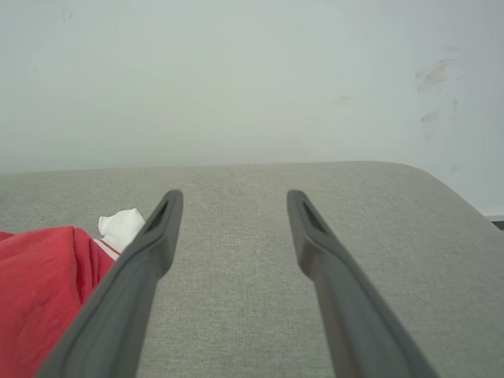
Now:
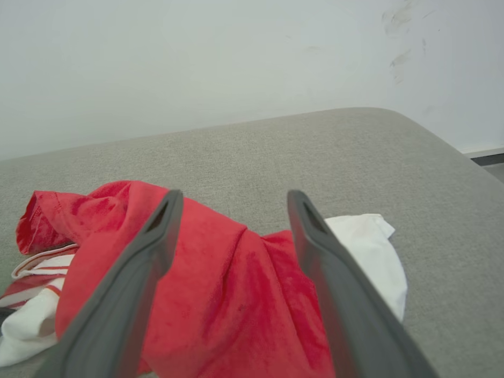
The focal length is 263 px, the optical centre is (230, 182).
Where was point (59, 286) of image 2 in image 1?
hidden
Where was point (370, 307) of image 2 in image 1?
on the gripper
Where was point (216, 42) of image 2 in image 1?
[249, 83]
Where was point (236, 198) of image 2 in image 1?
[262, 253]
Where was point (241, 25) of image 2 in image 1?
[276, 69]
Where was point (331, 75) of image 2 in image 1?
[359, 125]
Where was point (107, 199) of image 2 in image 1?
hidden
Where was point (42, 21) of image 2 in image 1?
[86, 45]
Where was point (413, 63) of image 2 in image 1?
[442, 122]
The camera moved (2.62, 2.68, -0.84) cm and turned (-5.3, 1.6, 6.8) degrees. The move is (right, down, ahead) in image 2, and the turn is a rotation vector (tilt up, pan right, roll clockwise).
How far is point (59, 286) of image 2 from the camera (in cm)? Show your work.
In image 1: hidden, so can't triangulate
Depth by eye ≈ 18.5 cm
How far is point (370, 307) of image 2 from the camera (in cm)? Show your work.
In image 1: it moves with the camera, so can't triangulate
Depth by eye ≈ 6.3 cm
